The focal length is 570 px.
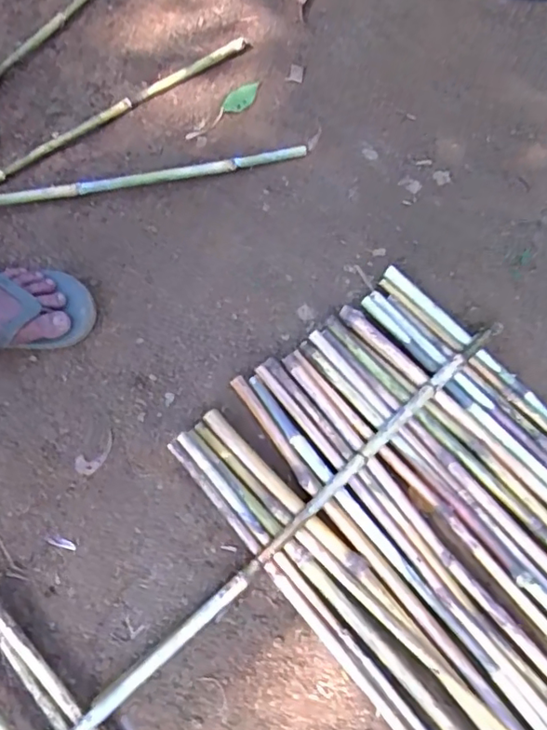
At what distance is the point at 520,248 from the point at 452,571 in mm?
443

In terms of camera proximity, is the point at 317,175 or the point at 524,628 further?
the point at 317,175

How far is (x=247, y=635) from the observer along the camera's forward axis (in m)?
0.653

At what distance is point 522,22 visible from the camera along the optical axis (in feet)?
2.973

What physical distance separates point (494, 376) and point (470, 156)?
1.083 feet

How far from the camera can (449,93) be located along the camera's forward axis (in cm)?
88.7

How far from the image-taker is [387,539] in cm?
66.1

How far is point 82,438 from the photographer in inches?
27.89

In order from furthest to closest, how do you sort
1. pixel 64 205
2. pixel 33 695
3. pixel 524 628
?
pixel 64 205
pixel 524 628
pixel 33 695

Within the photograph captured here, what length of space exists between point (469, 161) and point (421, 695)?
2.269 feet

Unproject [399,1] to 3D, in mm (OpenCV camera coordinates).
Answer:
(191, -553, 922)

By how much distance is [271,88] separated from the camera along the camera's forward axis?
2.898 feet

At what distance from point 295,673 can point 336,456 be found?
0.252 meters

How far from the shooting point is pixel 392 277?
2.454ft

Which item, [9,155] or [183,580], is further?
[9,155]

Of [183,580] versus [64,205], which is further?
[64,205]

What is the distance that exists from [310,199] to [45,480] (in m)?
0.522

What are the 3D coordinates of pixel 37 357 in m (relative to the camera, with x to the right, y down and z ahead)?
(-0.308, -0.008, 0.737)

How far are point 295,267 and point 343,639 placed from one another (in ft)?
1.533

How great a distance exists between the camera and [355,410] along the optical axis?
704 millimetres

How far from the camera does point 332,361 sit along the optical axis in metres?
0.718

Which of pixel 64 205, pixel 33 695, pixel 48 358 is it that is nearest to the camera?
pixel 33 695

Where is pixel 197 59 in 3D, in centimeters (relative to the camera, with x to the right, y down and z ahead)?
(-11.6, -45.5, 88.4)
